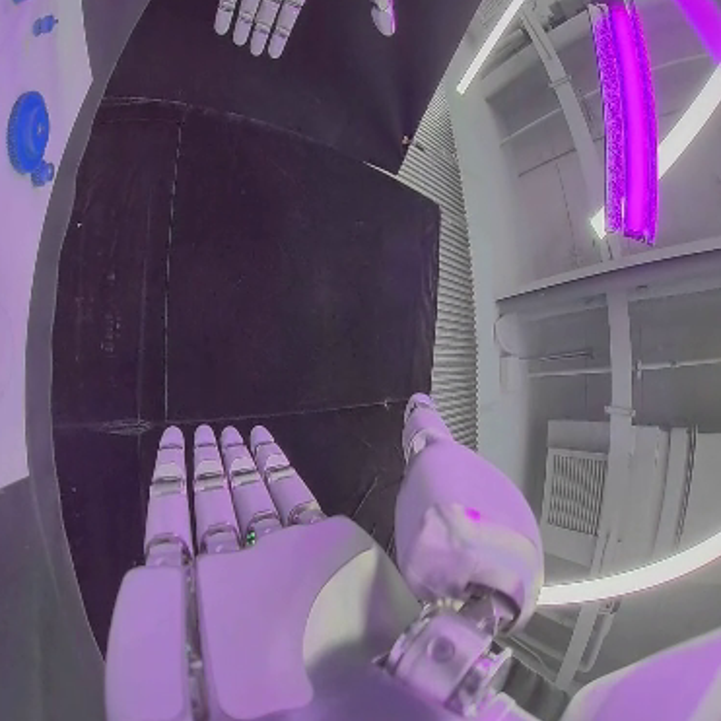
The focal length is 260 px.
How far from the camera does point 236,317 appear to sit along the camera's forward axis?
70.2 centimetres

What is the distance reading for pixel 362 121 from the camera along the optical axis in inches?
33.10

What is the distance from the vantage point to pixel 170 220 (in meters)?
0.58

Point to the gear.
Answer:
(28,133)

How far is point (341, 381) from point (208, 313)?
47.0 centimetres

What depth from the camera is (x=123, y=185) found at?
483 millimetres

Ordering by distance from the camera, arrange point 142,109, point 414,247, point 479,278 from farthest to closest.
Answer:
point 479,278
point 414,247
point 142,109

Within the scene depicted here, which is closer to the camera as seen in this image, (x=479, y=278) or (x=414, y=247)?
(x=414, y=247)

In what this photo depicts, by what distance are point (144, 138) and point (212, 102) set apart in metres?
0.23

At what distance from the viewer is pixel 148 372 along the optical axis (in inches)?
21.99

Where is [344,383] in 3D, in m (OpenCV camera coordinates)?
(-0.054, 0.066, 0.921)

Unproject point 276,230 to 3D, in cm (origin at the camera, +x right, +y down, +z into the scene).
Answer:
(-25.7, -33.1, 76.3)

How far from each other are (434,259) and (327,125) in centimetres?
67.8

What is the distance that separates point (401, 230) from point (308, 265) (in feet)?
1.54

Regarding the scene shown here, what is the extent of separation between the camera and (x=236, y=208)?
2.249ft

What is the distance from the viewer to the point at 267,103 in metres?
0.67

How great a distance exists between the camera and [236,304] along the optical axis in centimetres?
70.1

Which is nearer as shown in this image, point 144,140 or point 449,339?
point 144,140
